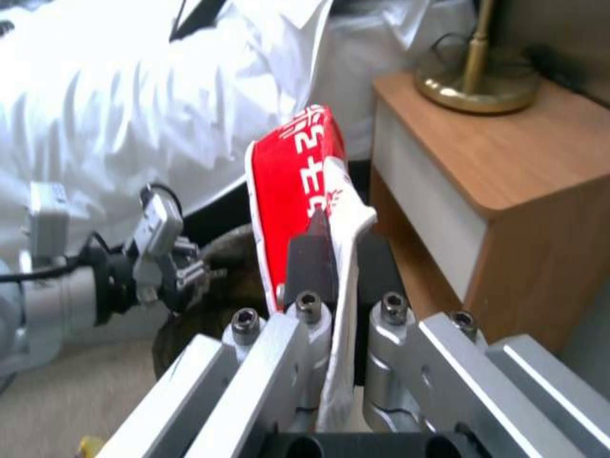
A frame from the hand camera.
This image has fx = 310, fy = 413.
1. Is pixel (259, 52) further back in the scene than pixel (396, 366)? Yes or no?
Yes.
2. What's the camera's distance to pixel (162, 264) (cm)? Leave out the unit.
42.5
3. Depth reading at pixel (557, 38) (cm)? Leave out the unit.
61.7
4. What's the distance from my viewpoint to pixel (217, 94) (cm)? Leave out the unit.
60.9
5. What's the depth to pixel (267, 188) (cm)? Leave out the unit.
17.4
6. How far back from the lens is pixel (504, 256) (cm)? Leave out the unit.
49.5
